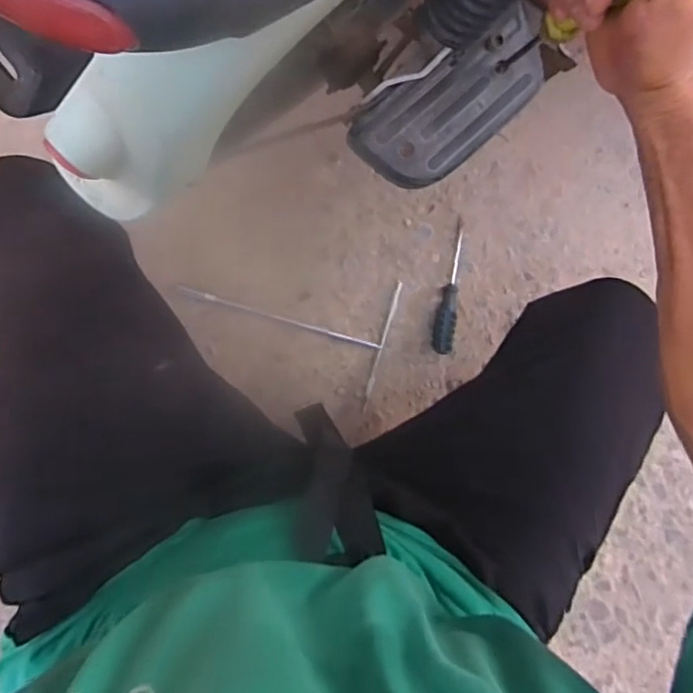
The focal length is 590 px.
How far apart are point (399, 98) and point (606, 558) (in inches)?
31.45

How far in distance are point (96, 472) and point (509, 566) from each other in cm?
34.9

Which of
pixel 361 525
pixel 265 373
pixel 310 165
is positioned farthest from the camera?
pixel 265 373

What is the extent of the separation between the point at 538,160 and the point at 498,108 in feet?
1.34

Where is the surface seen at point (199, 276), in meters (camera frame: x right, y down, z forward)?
(-0.200, -0.106, 0.823)

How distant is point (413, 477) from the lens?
0.55m

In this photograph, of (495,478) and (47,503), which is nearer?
(47,503)

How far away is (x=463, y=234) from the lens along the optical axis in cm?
81.5

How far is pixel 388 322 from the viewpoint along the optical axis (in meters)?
0.83

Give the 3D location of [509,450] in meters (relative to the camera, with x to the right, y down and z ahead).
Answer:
(0.154, 0.088, 0.568)

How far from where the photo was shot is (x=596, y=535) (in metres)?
0.57

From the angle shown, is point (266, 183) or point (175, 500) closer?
point (175, 500)

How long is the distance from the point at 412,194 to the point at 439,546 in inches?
18.27

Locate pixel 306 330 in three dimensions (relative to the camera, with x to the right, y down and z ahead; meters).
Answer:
(-0.051, -0.032, 0.826)

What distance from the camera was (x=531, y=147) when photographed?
82.9 cm

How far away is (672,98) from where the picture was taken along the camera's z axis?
30.4 centimetres

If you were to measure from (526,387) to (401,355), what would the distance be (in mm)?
284

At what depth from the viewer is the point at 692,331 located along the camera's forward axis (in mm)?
339

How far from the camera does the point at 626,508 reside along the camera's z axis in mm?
935

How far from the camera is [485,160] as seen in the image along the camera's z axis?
789mm

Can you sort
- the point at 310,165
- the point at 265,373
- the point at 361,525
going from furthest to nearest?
the point at 265,373
the point at 310,165
the point at 361,525

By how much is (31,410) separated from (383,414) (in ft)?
1.60

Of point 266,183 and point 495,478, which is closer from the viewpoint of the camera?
point 495,478
